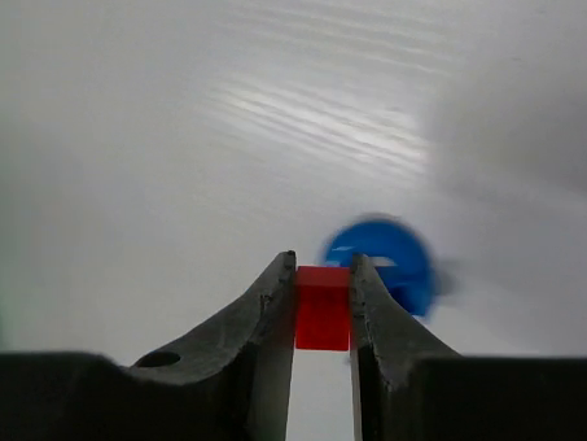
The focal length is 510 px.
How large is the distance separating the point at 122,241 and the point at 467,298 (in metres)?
0.187

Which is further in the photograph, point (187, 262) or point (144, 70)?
point (187, 262)

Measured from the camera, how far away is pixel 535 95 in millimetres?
156

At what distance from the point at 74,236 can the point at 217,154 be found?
0.128 metres

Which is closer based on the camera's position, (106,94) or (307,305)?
(307,305)

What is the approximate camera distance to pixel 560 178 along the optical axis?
0.536ft

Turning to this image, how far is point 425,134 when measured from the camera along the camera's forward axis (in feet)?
0.590

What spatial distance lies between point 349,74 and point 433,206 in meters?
0.059

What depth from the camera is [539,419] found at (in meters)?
0.030

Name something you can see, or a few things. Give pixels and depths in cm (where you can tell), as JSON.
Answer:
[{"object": "small red lego", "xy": [324, 309], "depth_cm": 10.0}, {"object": "blue lego", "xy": [381, 261]}]

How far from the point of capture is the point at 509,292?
19.0 centimetres

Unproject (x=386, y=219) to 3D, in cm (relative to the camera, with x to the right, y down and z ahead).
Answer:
(3.8, 0.0, 20.3)

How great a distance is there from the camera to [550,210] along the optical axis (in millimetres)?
170

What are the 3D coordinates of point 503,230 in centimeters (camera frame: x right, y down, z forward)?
(7.7, 0.4, 18.1)

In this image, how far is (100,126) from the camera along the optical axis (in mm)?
259

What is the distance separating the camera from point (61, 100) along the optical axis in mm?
265

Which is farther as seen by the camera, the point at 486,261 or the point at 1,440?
the point at 486,261

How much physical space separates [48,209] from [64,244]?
0.023 meters
